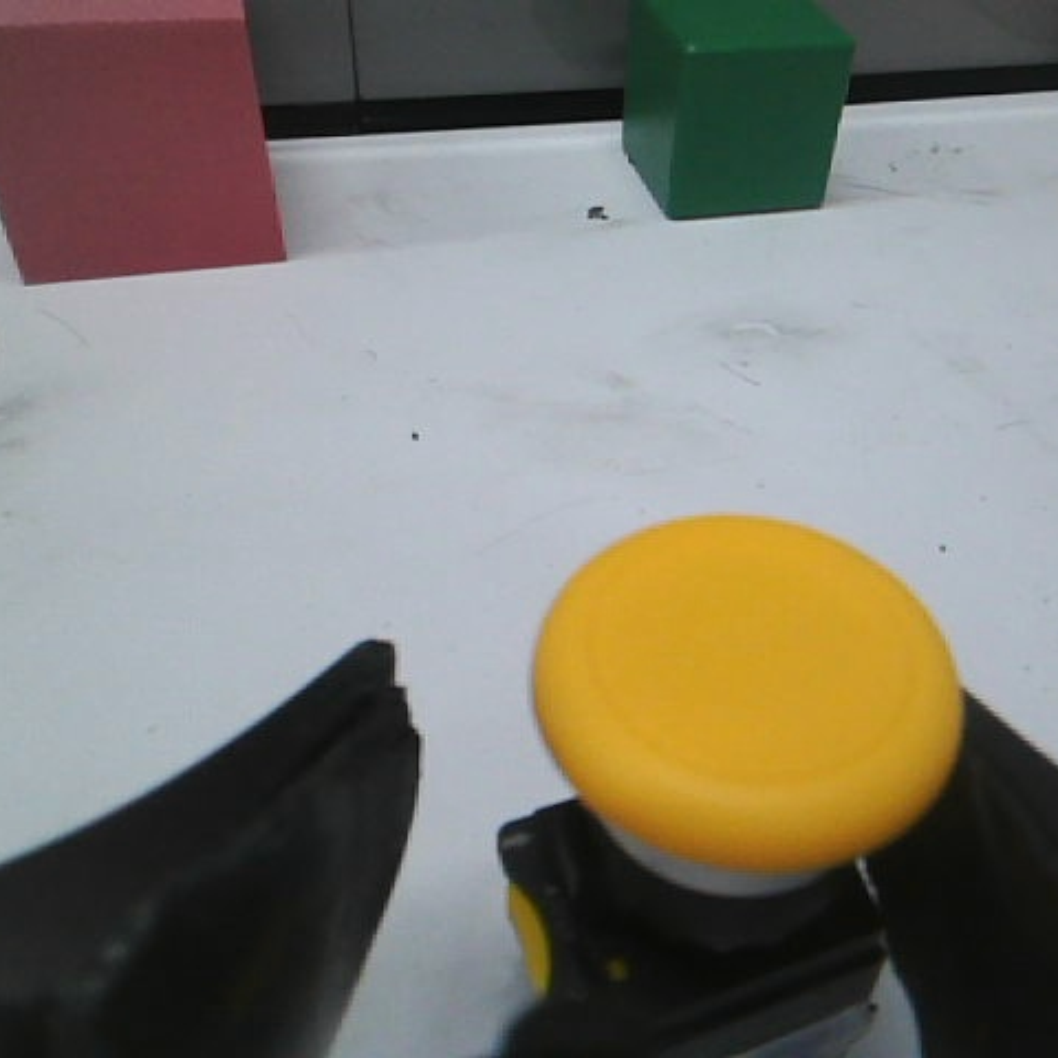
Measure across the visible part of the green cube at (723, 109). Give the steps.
Actual size ≈ 6.3 cm
Endpoints: (624, 109), (840, 109)
Size in the image = 840 − 624 = 216 px
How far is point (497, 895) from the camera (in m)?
0.153
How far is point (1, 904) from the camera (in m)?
0.067
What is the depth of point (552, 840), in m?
0.112
